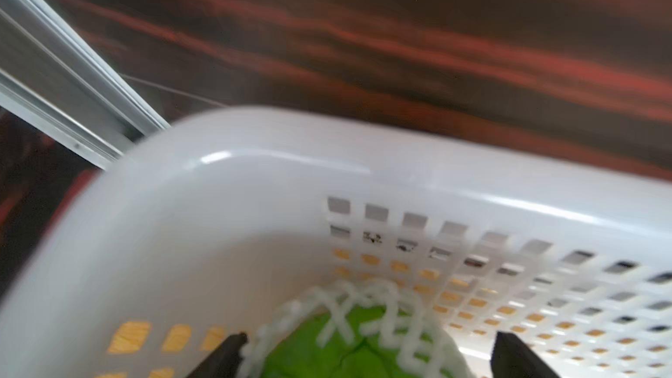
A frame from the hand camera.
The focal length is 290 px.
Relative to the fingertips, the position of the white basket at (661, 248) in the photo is higher.
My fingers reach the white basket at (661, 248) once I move 6.4cm right, 4.7cm up and 1.1cm back.
